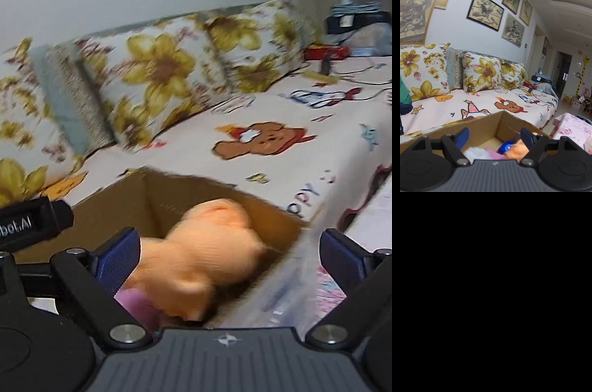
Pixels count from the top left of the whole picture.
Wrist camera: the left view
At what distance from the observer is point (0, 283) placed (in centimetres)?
8.1

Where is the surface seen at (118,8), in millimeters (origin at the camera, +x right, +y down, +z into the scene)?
(-310, -693, 1135)

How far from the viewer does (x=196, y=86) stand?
1045mm

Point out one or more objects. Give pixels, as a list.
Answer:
- orange plush toy (212, 251)

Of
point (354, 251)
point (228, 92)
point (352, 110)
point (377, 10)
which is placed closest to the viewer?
point (354, 251)

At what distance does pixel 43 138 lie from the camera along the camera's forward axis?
0.775 m

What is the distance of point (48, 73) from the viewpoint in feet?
2.841

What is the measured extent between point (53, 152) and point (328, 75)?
1.093m

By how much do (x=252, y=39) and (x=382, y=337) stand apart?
134.6 cm

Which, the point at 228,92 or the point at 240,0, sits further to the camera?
the point at 240,0

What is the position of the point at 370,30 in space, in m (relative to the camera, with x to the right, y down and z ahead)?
(0.876, -0.829, 1.423)

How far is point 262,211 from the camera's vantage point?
0.896 ft

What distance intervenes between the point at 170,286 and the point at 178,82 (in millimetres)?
865

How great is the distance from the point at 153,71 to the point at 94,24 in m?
0.377

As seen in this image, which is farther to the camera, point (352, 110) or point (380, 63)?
point (380, 63)

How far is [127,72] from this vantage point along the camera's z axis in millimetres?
912

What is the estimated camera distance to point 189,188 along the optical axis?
32.2cm

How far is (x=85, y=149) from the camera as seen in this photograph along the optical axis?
93.6 centimetres
